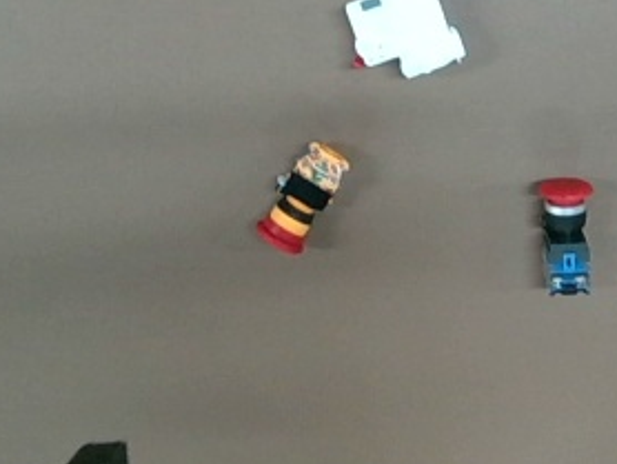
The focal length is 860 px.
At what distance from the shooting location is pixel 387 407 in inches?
26.51

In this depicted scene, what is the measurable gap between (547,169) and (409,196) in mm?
102

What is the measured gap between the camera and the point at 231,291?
2.191ft

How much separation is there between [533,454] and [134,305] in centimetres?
32.5

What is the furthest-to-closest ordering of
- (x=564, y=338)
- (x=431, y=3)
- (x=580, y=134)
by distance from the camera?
(x=564, y=338)
(x=580, y=134)
(x=431, y=3)

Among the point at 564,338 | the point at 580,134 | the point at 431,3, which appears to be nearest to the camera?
the point at 431,3

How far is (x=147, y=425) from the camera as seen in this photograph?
0.709 m

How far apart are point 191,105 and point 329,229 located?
0.134 m

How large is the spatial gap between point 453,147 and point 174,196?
0.685 ft

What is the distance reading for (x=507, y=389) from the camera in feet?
2.146

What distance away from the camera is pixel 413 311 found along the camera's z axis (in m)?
0.649

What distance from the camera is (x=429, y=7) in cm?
55.4

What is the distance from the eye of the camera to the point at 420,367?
66.0 cm

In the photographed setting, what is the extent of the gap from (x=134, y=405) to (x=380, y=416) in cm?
19.0

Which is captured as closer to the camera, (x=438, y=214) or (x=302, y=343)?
(x=438, y=214)

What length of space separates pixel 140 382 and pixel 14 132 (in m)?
0.211

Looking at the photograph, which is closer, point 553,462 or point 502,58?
point 502,58

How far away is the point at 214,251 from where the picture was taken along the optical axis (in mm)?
661

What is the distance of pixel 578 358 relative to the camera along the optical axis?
25.14 inches

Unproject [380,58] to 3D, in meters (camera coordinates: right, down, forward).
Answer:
(0.048, -0.116, 0.569)

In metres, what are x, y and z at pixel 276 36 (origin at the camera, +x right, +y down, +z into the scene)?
(-0.022, -0.139, 0.610)

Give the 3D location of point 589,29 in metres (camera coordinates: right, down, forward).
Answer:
(0.196, -0.141, 0.572)

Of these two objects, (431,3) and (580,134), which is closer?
(431,3)
